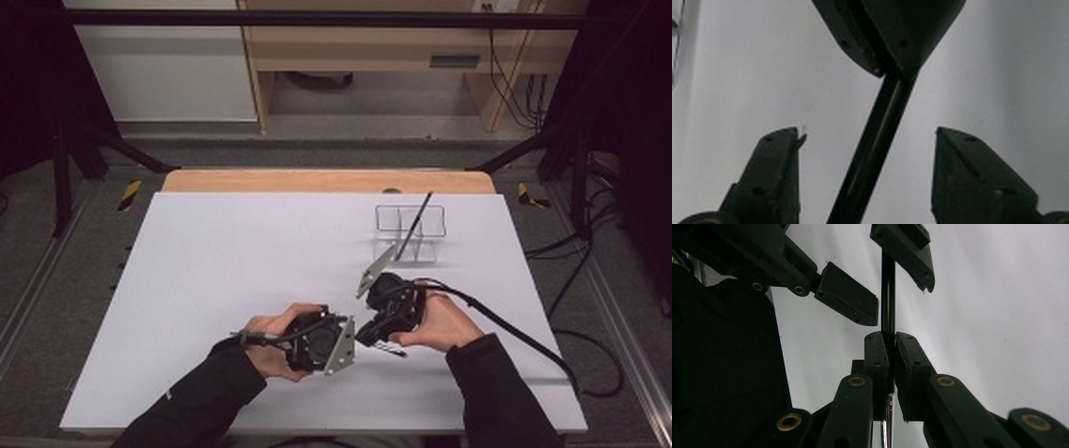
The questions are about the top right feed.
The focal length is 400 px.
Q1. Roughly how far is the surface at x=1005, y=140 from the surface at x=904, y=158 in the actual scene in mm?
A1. 42

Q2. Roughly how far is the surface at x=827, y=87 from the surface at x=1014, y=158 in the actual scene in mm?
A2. 96

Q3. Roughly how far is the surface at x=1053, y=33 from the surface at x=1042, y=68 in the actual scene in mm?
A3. 14

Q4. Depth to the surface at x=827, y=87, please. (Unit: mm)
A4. 206

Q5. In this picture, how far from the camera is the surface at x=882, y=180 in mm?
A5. 181

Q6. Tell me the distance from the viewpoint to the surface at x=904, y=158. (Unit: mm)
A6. 178

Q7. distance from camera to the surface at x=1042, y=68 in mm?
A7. 162

